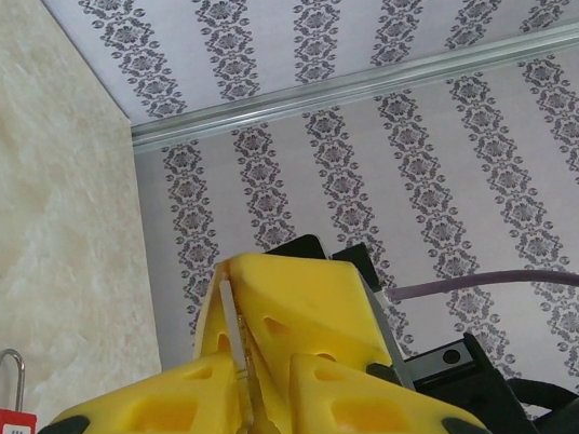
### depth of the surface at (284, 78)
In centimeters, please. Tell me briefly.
From the viewpoint of this photo, the surface at (284, 78) is 73.7 cm away.

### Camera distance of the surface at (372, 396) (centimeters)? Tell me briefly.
From the viewpoint of this photo, the surface at (372, 396) is 7.3 cm away.

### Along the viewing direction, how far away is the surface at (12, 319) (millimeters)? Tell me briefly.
The camera is separated from the surface at (12, 319) by 296 mm.

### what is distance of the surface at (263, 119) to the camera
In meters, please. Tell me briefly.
The surface at (263, 119) has a depth from the camera of 0.779 m.

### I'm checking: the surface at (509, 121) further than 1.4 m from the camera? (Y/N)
N

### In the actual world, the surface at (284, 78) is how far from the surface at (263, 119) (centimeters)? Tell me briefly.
Straight-line distance, the surface at (284, 78) to the surface at (263, 119): 8.4 cm.

